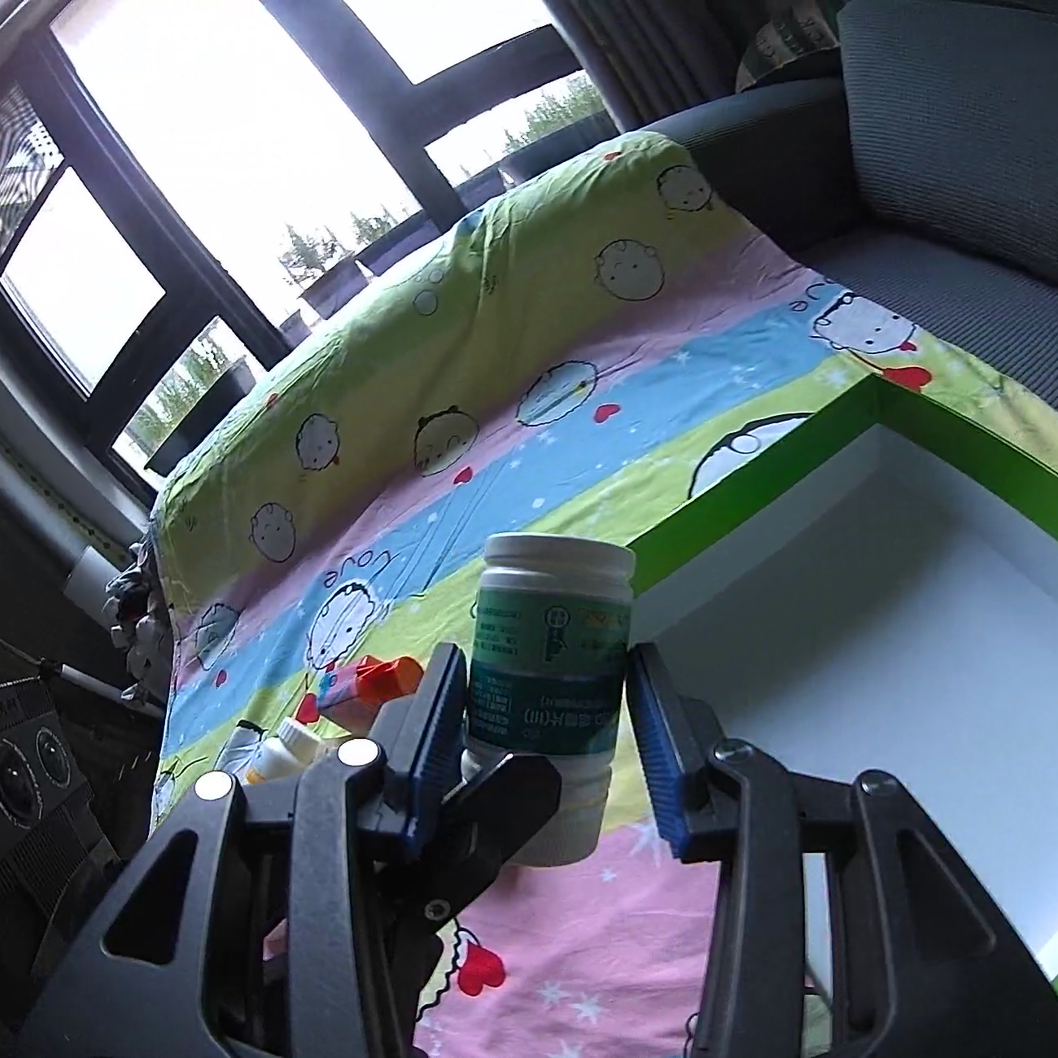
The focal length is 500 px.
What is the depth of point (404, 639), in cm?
39.8
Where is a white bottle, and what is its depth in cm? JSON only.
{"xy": [554, 601], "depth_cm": 10.8}
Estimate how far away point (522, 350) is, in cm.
56.6
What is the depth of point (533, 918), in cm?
19.7
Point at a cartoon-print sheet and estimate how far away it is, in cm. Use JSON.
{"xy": [581, 391], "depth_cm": 49.4}
